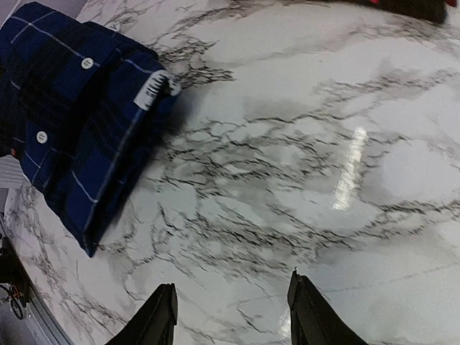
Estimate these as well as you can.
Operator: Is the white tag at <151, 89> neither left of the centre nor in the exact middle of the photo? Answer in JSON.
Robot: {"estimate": "no"}
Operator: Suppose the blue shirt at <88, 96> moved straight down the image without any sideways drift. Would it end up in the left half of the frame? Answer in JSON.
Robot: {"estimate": "yes"}
